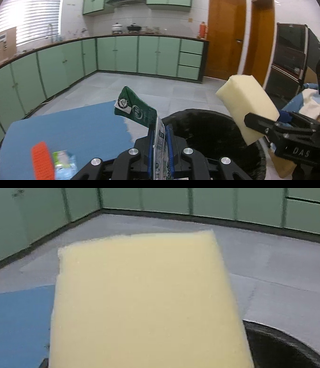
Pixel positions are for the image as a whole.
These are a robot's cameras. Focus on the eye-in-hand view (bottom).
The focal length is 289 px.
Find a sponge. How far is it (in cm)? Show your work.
Position in the image: (149, 340)
Edge pixels: (50, 347), (245, 332)
Span in pixels = sqrt((245 - 50)^2 + (347 - 332)^2) = 196 px
Real span: about 7.2 cm
Depth = focal length * real span / span in pixels = 289 * 7.2 / 196 = 10.6 cm
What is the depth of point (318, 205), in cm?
159.1
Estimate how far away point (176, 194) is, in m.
2.146
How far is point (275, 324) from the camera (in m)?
1.120
